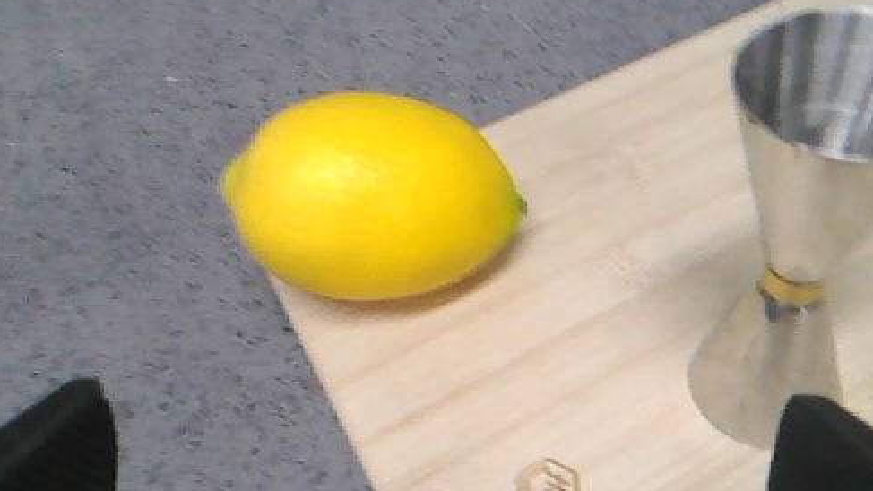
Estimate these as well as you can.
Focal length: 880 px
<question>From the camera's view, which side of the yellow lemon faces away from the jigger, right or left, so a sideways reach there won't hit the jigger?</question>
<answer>left</answer>
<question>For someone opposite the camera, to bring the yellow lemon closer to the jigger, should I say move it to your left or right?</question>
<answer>left</answer>
